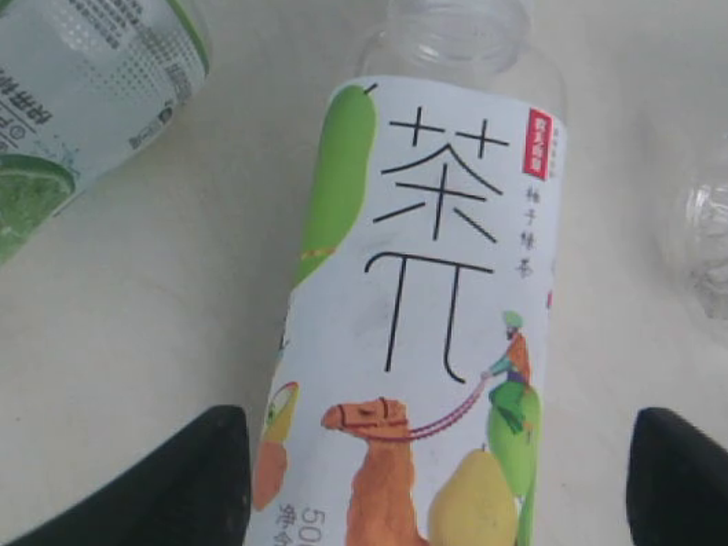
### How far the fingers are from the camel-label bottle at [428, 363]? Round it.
Close to 1 inch.

